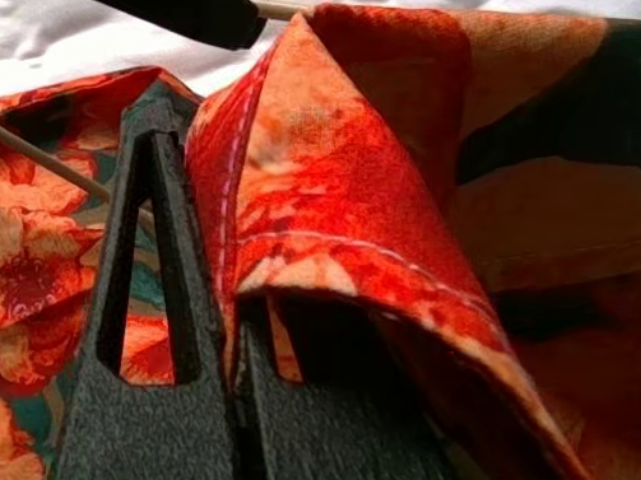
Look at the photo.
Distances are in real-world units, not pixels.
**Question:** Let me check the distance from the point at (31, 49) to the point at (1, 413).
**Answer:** About 9.0 inches.

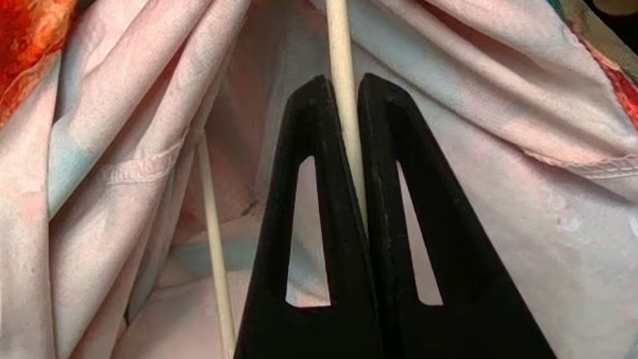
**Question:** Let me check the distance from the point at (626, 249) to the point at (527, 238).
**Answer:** About 0.9 inches.

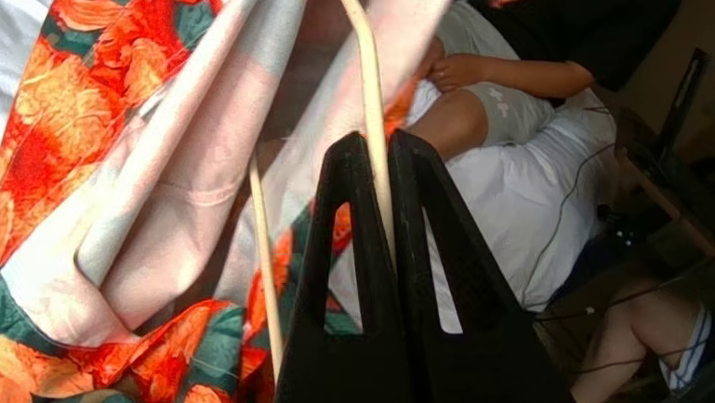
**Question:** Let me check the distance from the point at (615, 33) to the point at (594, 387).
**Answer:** About 33.8 inches.

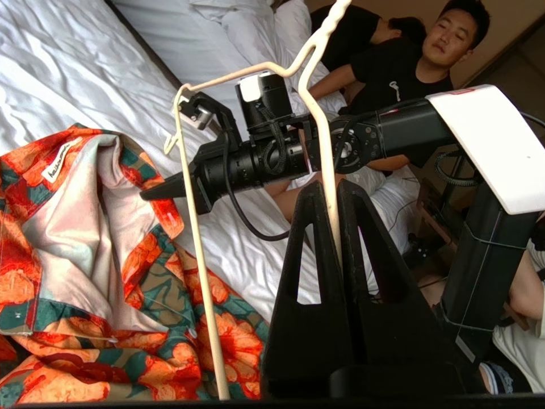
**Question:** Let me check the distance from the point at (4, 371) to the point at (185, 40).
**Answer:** About 58.3 inches.

